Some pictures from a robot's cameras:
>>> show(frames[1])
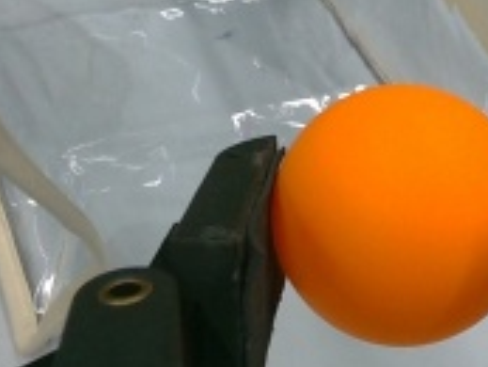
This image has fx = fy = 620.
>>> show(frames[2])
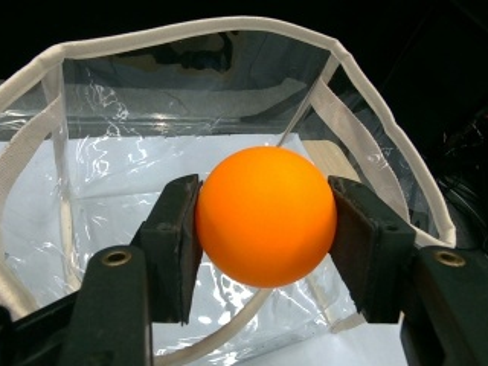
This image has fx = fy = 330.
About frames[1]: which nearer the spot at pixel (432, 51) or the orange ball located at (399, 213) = the orange ball located at (399, 213)
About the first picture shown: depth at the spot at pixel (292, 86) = 38.9 cm
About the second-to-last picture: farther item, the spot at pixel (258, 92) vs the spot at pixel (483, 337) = the spot at pixel (258, 92)
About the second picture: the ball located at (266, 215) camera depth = 7.9 cm
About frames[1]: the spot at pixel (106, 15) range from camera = 40.5 cm
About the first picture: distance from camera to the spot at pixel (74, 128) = 35.4 cm
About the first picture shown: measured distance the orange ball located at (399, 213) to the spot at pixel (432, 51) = 38.1 cm
